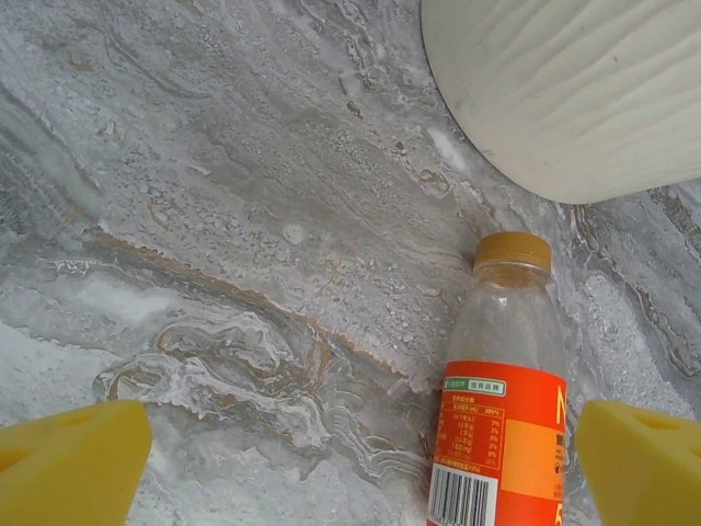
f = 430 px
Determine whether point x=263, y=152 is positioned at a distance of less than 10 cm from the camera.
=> no
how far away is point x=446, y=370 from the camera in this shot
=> roughly 21.7 cm
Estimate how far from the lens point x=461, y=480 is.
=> roughly 18.3 cm
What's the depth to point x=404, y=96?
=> roughly 25.8 cm
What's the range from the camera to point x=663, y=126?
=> roughly 19.2 cm
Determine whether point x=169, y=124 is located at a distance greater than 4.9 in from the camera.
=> yes
